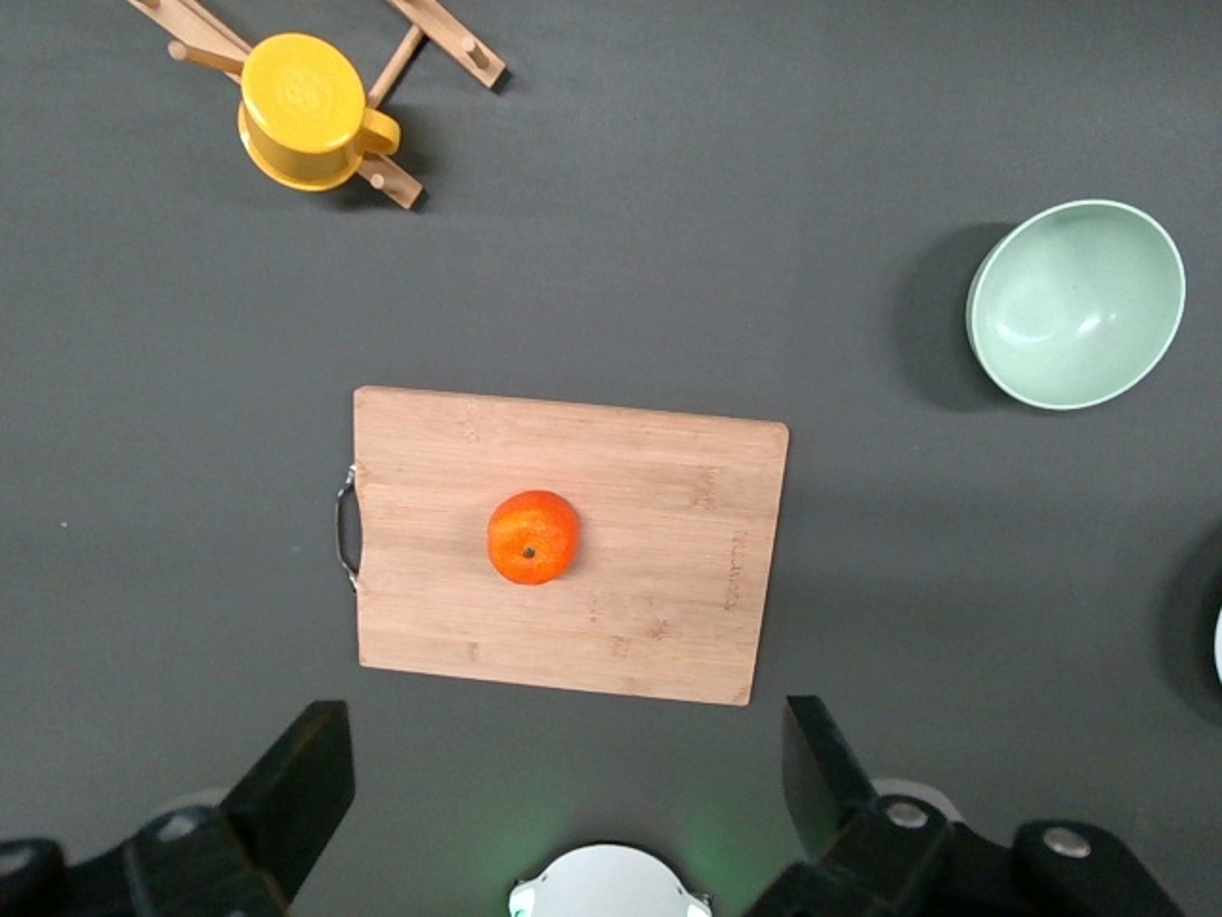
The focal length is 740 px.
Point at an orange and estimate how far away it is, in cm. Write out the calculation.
Location: (531, 526)
Edge pixels: (533, 491), (533, 583)
Size in pixels = 583 - 491 = 92 px
Real size: about 6.7 cm
Depth = focal length * real size / size in pixels = 740 * 6.7 / 92 = 53.9 cm
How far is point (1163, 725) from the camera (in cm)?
61.0
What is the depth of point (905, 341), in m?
0.542
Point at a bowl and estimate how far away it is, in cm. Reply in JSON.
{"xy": [1075, 300], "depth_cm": 51.9}
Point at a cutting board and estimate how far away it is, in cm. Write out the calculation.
Location: (655, 612)
Edge pixels: (361, 526), (768, 565)
Size in pixels = sqrt((768 - 361)^2 + (565 - 526)^2) = 409 px
Real size: about 32.4 cm
Depth = focal length * real size / size in pixels = 740 * 32.4 / 409 = 58.6 cm
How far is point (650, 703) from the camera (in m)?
0.628
